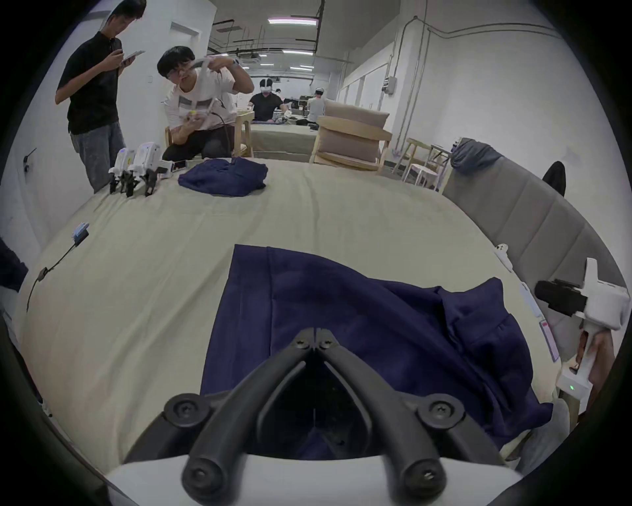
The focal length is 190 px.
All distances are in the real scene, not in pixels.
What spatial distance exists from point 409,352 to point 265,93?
11.508ft

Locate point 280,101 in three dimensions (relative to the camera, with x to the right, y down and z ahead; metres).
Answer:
(-0.583, -2.466, 2.360)

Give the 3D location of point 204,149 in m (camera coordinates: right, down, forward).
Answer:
(-0.639, -0.598, 0.839)

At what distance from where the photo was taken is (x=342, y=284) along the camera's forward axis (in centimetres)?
24.6

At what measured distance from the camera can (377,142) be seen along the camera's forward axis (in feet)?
3.517

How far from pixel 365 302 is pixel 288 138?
1849 mm

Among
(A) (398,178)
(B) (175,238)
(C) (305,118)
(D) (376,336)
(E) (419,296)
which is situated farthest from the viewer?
(C) (305,118)

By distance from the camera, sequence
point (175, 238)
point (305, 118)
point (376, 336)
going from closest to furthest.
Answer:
point (376, 336) < point (175, 238) < point (305, 118)

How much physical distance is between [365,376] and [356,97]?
7.044 meters

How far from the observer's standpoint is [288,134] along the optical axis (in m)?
1.581

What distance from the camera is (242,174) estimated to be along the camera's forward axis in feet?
1.583

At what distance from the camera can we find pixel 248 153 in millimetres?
1182

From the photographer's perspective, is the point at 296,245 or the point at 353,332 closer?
the point at 353,332

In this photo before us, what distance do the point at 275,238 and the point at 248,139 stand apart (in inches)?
44.85

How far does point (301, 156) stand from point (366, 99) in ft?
13.891

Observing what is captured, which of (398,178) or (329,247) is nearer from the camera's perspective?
(329,247)

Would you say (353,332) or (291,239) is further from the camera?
(291,239)

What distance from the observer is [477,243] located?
542mm

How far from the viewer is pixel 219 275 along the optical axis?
0.281 meters

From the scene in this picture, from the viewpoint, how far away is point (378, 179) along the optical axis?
0.847 metres

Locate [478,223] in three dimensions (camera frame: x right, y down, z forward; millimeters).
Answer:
(792, -149, 681)

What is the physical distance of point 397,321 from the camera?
21.3cm

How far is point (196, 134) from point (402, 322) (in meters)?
1.315
